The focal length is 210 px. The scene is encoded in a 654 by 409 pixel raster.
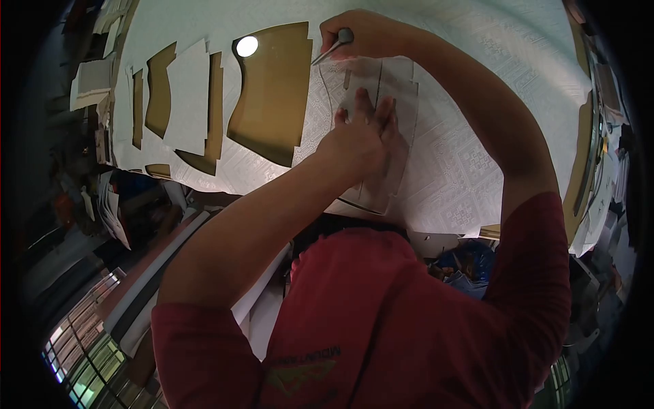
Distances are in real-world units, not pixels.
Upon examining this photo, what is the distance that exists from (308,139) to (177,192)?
77.31 inches

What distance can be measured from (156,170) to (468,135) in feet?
2.607

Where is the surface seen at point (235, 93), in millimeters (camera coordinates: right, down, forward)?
(-177, -212, 354)

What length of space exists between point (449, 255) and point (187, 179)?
1.591 metres

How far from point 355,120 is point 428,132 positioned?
0.444 ft

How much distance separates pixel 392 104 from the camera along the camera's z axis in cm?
30.0

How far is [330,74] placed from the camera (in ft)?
1.020

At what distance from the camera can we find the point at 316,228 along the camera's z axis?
541 mm

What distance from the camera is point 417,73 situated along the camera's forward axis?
276mm

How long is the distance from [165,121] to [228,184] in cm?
26.7

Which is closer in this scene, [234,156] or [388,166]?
[388,166]

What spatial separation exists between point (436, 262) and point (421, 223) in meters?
1.235

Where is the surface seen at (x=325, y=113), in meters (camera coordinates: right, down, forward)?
(0.002, -0.147, 0.339)

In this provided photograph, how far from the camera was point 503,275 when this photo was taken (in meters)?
0.165

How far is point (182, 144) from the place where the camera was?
424mm

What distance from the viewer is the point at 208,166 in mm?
425

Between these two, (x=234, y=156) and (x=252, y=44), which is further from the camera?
(x=252, y=44)

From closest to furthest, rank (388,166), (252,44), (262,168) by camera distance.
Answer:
(388,166) < (262,168) < (252,44)

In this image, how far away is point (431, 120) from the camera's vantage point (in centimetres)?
30.1

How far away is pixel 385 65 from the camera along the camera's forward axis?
28.3 centimetres

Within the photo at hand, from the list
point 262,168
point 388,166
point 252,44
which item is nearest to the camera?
point 388,166

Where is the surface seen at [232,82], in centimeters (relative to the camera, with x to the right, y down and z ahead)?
(-18.4, -23.7, 34.6)
